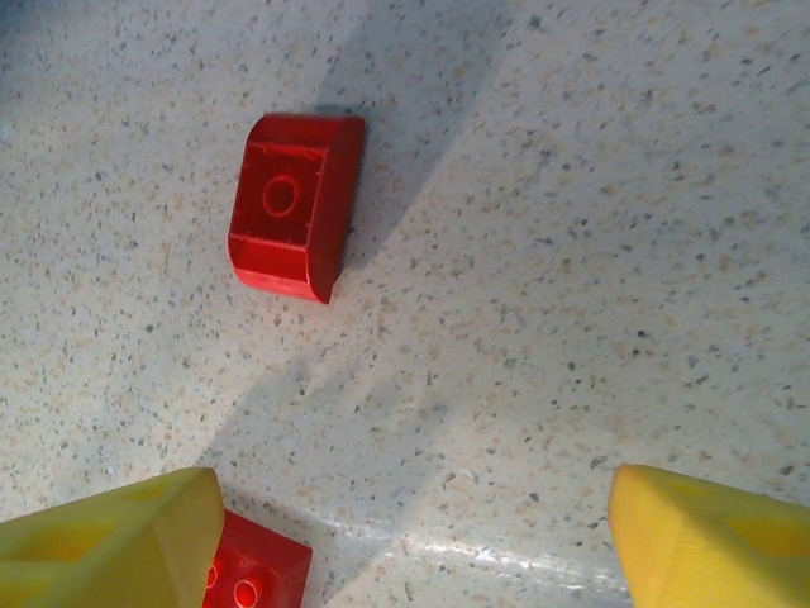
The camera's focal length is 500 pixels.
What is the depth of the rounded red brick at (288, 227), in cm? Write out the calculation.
Actual span ≈ 5.7 cm
Opposite edges: (276, 291), (310, 116)
Apparent span = √((310 - 276)² + (291 - 116)²) = 178 px
Distance from the camera = focal length · actual span / apparent span = 500 · 5.7 / 178 = 16.0 cm
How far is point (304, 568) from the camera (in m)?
0.168
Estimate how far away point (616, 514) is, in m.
0.091
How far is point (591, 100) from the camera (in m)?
0.145
